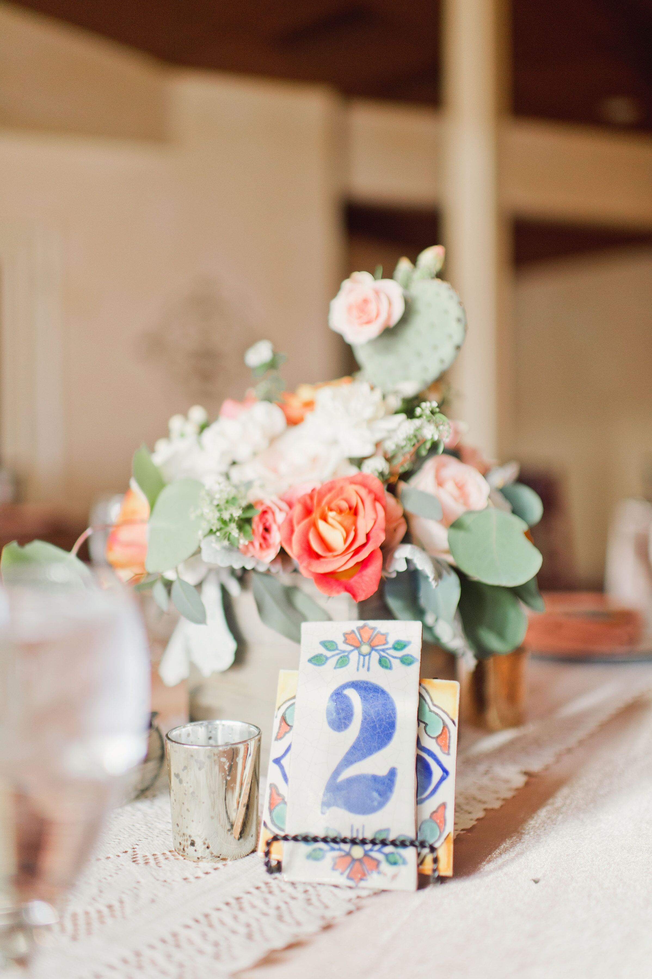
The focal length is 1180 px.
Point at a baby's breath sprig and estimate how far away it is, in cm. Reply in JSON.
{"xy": [416, 436], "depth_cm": 73.7}
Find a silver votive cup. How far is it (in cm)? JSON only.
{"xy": [214, 788], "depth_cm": 60.2}
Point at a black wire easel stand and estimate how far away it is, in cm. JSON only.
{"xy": [347, 839], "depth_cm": 58.5}
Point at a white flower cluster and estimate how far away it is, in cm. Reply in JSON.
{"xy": [322, 442], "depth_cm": 73.4}
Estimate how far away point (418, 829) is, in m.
0.595
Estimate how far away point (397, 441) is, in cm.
73.4
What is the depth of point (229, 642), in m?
0.719
